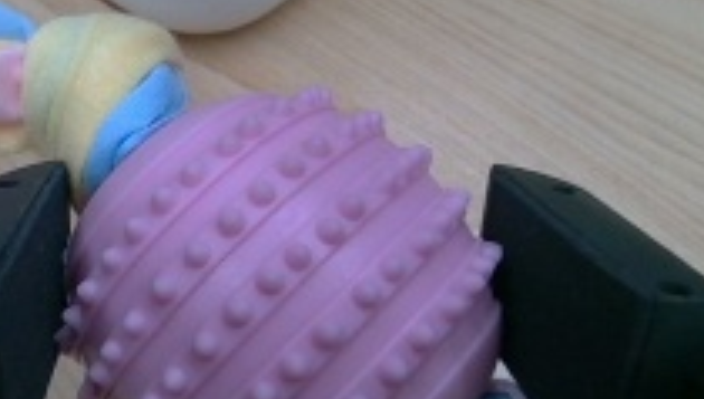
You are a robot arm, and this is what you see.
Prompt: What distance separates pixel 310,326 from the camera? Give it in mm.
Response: 81 mm.

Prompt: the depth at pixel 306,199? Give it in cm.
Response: 8.5 cm.

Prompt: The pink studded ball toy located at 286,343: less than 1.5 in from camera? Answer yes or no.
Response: No.

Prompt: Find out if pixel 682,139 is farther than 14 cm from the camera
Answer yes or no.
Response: Yes.

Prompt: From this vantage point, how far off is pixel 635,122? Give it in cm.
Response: 21.5 cm.

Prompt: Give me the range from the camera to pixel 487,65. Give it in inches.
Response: 8.6 in.

